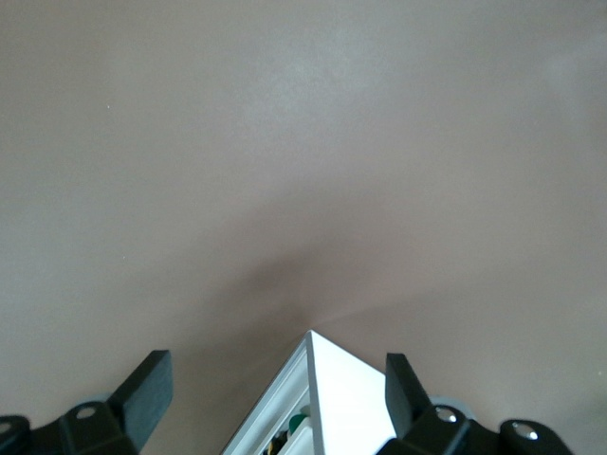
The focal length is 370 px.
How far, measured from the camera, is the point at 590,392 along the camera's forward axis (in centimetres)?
48.2

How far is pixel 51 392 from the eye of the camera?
1.498ft

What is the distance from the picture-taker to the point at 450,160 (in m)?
0.412

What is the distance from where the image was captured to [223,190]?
1.347ft

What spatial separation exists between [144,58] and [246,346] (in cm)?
34.4

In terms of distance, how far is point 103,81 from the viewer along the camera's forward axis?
383 millimetres

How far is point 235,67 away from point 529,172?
34.8cm

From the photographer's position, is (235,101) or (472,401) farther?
(472,401)

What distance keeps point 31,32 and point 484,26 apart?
46.7 cm

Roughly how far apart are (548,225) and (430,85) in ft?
0.715

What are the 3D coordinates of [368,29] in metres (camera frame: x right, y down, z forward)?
(0.065, -0.208, 0.380)

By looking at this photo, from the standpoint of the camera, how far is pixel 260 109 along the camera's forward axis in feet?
1.292

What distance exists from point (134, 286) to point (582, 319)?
1.820ft

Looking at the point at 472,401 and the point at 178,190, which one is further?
the point at 472,401

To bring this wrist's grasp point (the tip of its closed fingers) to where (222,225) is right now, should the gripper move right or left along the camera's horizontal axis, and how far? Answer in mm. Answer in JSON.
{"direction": "left", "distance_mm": 84}

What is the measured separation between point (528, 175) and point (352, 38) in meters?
0.252

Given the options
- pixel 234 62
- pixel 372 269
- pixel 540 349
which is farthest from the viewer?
pixel 540 349

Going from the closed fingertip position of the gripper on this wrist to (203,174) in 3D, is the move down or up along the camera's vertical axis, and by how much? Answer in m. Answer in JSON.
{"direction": "up", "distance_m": 0.120}

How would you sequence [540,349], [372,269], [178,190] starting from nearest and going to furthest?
1. [178,190]
2. [372,269]
3. [540,349]

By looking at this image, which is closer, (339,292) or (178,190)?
(178,190)

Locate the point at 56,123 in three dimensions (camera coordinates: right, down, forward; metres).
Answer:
(-0.268, -0.113, 0.390)

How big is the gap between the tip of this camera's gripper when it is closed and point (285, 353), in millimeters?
306

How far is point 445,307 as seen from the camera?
449 millimetres

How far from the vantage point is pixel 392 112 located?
0.399 metres

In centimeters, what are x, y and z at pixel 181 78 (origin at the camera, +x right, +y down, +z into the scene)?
(-13.1, -15.9, 38.5)

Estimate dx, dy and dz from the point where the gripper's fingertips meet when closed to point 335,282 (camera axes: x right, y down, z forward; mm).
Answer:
(46, 5, 274)

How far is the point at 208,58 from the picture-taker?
381mm
